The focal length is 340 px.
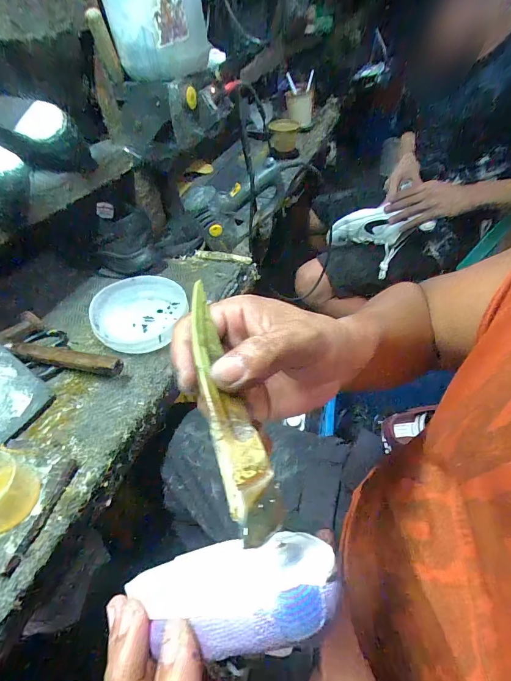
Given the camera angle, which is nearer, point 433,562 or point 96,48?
point 433,562

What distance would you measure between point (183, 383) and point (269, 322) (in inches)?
2.74

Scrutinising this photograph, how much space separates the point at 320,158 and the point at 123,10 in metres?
0.568

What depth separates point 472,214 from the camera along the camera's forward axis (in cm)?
77.0

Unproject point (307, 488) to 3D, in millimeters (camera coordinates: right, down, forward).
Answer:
(67, 189, 435)

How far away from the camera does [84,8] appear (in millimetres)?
491

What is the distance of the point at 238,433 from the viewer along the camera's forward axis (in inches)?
5.92

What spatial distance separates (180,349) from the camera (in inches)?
6.80

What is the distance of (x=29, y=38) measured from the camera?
0.447 meters

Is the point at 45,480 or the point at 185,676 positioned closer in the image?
the point at 185,676

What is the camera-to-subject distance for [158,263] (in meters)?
0.672

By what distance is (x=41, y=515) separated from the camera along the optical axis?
359mm

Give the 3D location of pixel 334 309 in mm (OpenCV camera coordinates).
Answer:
(224, -89, 962)

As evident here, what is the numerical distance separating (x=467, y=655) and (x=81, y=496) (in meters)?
0.370

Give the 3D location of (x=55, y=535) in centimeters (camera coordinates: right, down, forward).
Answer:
(-20.9, 20.4, 35.6)

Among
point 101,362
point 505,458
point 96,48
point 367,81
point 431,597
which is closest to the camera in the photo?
point 505,458

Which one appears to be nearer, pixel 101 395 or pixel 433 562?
pixel 433 562

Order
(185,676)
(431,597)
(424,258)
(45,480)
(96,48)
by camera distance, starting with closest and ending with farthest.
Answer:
(185,676)
(431,597)
(45,480)
(96,48)
(424,258)

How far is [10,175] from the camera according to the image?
0.409 metres

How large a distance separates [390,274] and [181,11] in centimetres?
69.6

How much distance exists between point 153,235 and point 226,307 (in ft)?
1.985

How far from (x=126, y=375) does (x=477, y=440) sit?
0.421 m

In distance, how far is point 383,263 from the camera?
2.869 feet
